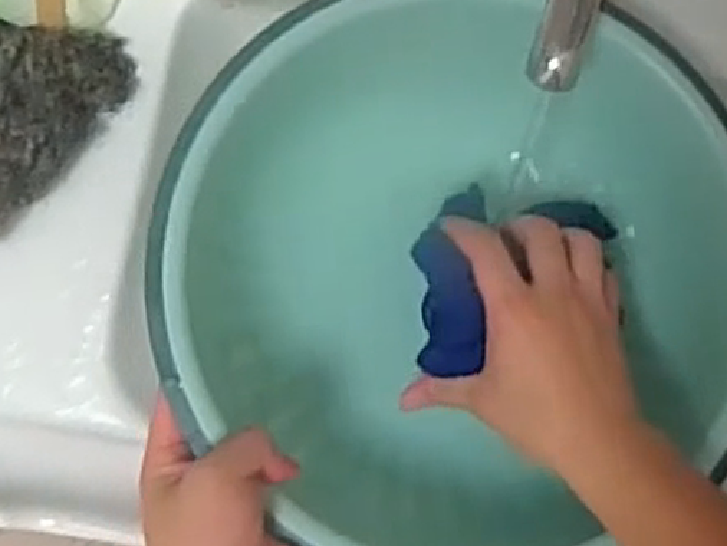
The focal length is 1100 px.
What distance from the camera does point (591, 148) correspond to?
0.693 meters

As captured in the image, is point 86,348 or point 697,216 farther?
point 86,348

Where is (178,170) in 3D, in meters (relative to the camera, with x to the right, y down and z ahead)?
(-0.097, -0.055, 0.590)

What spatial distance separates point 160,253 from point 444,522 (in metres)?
0.226

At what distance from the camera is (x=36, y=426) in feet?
2.314

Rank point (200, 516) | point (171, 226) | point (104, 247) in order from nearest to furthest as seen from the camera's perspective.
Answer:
point (200, 516) < point (171, 226) < point (104, 247)

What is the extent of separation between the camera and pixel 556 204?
0.711 m

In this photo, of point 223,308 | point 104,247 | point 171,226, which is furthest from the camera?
point 104,247

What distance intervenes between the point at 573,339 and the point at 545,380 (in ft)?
0.092

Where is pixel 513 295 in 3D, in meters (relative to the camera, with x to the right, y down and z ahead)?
(0.081, 0.012, 0.585)

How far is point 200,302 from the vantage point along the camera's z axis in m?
0.631

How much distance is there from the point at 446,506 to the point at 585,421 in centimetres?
13.6

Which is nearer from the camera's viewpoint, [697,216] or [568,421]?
[568,421]

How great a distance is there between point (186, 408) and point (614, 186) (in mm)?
300

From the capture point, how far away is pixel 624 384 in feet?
1.914

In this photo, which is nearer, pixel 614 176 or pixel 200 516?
pixel 200 516

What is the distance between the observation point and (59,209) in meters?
0.705

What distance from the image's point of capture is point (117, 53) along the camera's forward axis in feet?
2.310

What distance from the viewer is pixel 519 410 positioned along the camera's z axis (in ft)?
1.909

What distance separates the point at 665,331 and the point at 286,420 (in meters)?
0.233

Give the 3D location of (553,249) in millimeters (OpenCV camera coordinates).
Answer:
(108, -13, 613)

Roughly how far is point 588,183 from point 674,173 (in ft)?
0.272

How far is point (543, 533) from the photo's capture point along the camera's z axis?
2.099 ft
